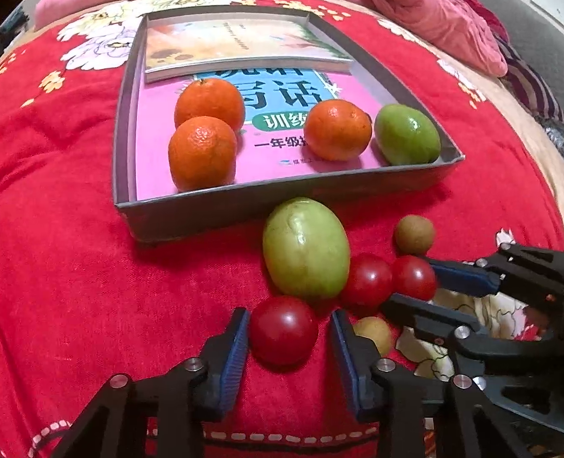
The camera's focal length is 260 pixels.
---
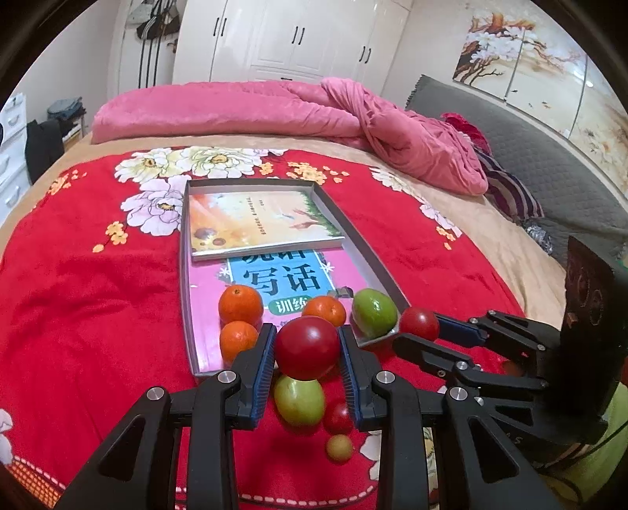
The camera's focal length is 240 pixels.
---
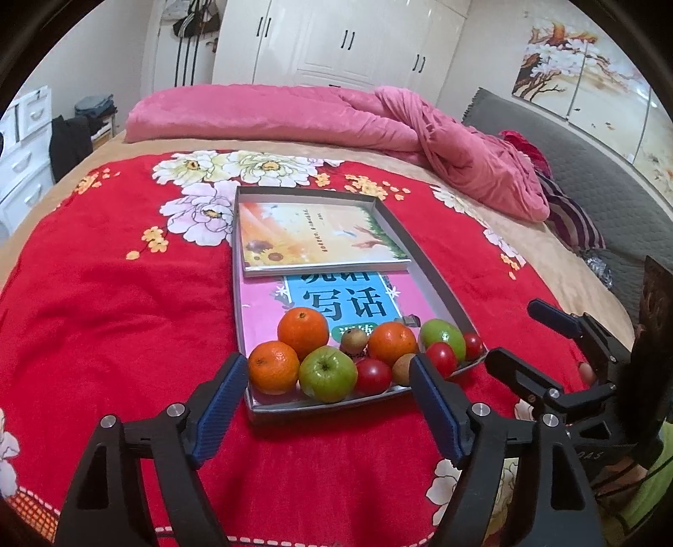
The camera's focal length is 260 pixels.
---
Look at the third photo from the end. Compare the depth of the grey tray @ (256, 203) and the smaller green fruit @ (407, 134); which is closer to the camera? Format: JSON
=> {"answer": "grey tray"}
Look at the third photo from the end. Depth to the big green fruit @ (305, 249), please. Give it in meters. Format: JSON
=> {"answer_m": 0.104}
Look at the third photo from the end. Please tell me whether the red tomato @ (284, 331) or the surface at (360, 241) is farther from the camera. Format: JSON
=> {"answer": "surface at (360, 241)"}
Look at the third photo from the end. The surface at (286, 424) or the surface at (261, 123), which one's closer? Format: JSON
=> {"answer": "surface at (286, 424)"}
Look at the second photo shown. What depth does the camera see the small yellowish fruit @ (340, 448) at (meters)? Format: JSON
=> {"answer_m": 0.153}
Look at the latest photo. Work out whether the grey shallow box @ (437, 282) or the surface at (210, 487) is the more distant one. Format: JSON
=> {"answer": "grey shallow box @ (437, 282)"}
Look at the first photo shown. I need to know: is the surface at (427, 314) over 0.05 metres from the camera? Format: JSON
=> {"answer": true}
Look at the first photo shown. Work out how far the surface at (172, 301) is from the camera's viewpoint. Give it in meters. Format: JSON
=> {"answer_m": 0.107}
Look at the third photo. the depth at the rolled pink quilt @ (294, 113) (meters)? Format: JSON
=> {"answer_m": 0.601}
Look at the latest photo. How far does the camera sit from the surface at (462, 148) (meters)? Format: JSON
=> {"answer_m": 0.568}
